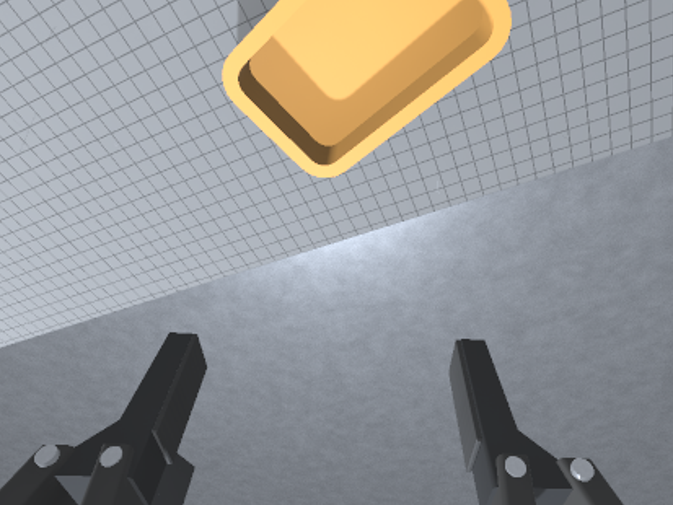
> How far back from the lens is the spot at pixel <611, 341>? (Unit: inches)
60 in
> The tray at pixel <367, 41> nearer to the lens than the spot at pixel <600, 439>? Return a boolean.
True
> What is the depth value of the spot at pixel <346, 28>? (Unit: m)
0.19 m
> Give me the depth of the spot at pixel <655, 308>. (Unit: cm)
141 cm
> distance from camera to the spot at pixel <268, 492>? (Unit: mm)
2475 mm
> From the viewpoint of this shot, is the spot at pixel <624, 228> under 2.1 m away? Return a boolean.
True
